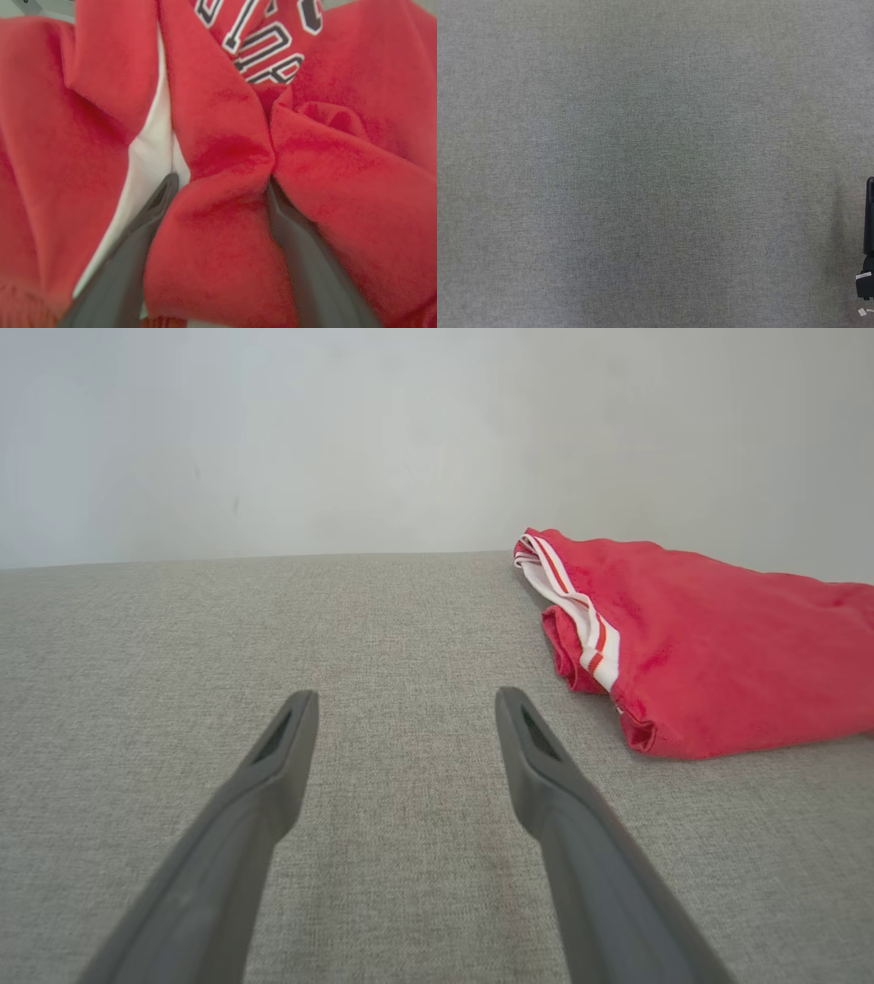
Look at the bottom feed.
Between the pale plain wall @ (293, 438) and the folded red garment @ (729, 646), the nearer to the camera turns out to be the folded red garment.
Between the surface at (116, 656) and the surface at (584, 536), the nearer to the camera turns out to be the surface at (116, 656).
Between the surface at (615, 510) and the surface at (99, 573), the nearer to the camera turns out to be the surface at (99, 573).
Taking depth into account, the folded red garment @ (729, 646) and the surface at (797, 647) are 0.037 m apart.
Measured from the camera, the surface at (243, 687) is 0.206 m away.
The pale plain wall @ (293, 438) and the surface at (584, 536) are 0.332 m apart.
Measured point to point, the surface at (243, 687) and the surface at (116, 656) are 0.077 m apart.
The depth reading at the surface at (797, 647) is 0.218 m.
